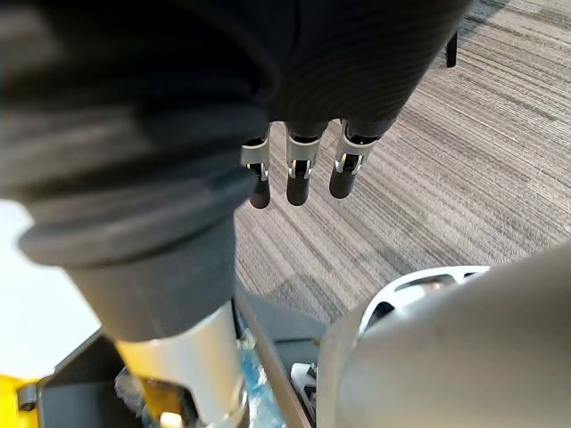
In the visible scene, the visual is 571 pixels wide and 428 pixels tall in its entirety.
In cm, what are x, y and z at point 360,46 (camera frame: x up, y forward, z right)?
(3.6, 5.4, 1.6)

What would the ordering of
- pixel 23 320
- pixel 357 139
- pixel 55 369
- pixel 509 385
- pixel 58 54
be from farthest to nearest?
pixel 23 320 → pixel 55 369 → pixel 357 139 → pixel 509 385 → pixel 58 54

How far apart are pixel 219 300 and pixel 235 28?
0.177ft

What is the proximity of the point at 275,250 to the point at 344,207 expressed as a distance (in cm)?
19.7

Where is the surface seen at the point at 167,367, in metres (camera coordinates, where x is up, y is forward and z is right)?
(-0.033, 0.063, -0.026)

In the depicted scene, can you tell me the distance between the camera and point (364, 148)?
125 millimetres

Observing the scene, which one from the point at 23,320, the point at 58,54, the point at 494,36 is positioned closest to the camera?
the point at 58,54

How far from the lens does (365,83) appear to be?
0.064m

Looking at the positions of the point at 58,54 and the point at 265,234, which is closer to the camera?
the point at 58,54

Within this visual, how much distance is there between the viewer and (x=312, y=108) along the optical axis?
0.070 m

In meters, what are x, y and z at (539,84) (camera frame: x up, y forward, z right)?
(0.278, 0.519, 0.515)

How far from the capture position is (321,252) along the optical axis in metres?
0.613

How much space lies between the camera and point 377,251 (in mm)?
559

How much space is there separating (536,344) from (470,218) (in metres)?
0.513

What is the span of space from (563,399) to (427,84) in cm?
71.9

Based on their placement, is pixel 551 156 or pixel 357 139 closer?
pixel 357 139

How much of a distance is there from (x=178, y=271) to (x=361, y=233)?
56.8 cm

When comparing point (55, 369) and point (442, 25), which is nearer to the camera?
point (442, 25)

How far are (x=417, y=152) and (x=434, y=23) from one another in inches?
24.09

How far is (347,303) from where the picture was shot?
555 mm

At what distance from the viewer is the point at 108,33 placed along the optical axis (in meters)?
0.033

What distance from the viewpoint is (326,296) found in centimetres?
58.0

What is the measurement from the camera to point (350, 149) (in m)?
0.127
